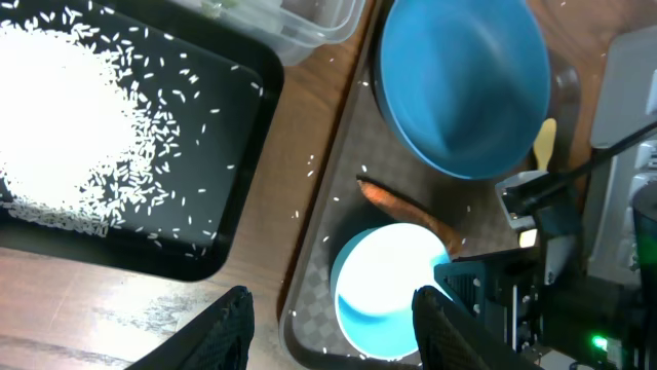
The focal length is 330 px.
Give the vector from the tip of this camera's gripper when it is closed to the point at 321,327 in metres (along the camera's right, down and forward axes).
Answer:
(-0.008, 0.101, 0.221)

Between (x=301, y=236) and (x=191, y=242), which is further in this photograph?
(x=301, y=236)

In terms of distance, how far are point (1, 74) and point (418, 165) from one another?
34.5cm

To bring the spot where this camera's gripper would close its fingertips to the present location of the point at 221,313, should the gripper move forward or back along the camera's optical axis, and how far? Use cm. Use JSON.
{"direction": "back", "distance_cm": 2.1}

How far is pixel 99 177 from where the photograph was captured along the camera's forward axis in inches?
9.79

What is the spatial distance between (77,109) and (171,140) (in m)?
0.067

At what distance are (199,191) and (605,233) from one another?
464 mm

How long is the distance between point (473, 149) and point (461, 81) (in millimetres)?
76

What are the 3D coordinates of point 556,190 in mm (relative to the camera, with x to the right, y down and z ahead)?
(157, 3, 229)

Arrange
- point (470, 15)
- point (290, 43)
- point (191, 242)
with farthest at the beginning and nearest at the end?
1. point (470, 15)
2. point (191, 242)
3. point (290, 43)

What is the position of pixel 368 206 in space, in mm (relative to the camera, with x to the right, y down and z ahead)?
(36, 20, 329)

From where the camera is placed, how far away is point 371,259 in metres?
0.331

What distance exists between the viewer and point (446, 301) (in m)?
0.080

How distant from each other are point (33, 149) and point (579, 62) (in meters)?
0.594

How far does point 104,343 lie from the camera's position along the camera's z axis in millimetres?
255

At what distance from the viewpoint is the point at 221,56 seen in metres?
0.276

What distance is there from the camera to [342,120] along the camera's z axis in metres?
0.316

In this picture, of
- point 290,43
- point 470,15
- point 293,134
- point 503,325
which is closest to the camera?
point 503,325

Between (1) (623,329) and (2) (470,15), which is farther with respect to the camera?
(2) (470,15)

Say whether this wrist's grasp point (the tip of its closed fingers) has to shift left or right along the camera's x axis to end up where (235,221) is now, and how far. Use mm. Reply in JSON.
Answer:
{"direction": "left", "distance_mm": 74}

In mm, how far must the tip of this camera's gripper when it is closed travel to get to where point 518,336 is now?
185

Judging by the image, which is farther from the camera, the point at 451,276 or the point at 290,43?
the point at 451,276

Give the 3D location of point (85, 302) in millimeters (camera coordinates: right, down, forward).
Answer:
(-186, 89, 250)

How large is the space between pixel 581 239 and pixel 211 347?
0.257 metres

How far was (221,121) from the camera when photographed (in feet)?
0.915

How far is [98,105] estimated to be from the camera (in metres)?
0.247

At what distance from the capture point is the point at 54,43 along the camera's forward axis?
237 mm
